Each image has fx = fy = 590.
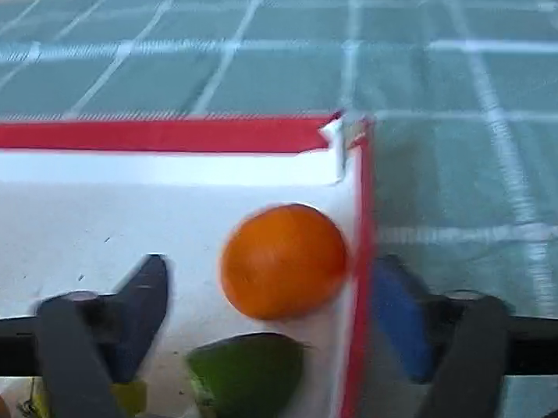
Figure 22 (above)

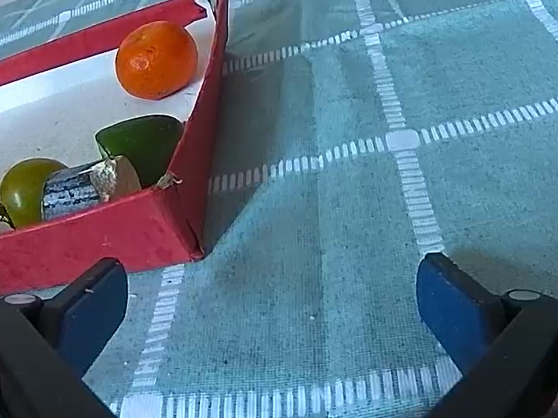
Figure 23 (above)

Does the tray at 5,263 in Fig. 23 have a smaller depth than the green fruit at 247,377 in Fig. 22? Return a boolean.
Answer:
False
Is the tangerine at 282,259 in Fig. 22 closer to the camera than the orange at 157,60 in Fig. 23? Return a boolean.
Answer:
True
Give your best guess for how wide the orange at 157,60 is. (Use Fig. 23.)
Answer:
1.9 inches
